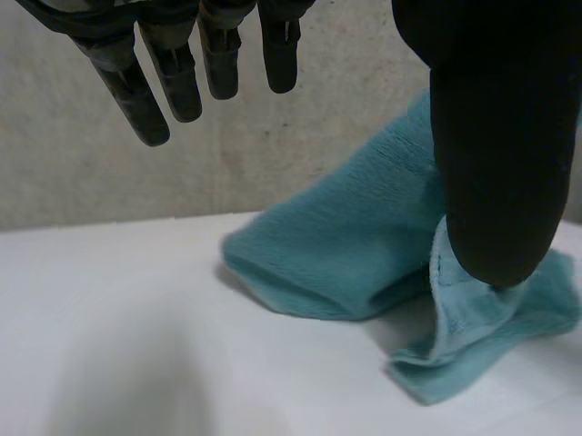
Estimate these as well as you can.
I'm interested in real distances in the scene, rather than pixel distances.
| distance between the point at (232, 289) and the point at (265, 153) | 34 cm. |
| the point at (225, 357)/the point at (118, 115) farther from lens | The point at (118, 115). |
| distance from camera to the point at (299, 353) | 31 cm. |
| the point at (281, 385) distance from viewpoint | 27 cm. |
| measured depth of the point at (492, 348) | 31 cm. |
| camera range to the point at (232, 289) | 41 cm. |
